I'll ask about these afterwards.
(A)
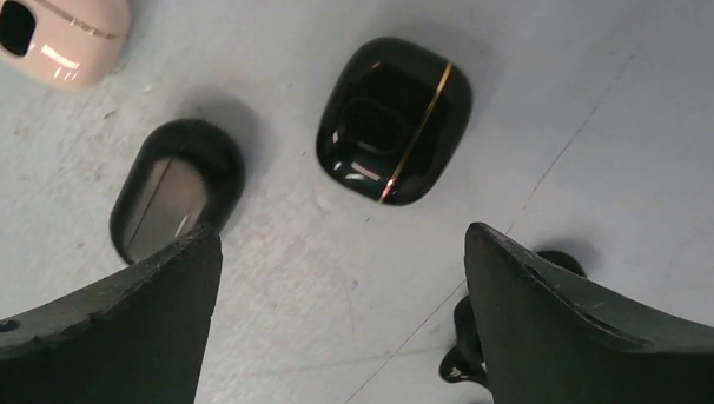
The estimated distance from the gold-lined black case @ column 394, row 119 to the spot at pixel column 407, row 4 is 4.1 cm.
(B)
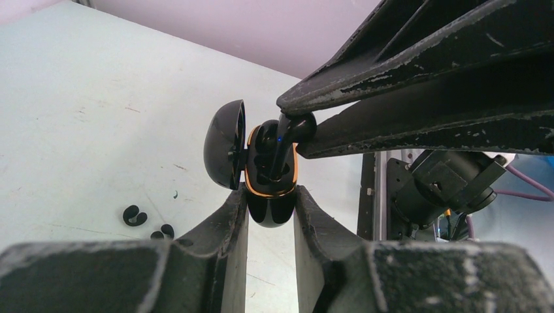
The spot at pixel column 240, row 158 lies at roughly 11.3 cm from the camera.
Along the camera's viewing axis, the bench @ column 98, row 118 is 42.5 cm out.
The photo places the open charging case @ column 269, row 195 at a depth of 11.2 cm.
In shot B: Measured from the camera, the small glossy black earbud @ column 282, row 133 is 10.5 cm away.
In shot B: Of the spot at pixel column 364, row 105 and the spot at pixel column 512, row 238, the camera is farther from the spot at pixel column 512, row 238.
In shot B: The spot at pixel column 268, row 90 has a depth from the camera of 55.8 cm.
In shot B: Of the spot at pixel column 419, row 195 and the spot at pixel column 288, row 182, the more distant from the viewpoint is the spot at pixel column 419, row 195.
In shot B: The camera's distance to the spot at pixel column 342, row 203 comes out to 42.2 cm.
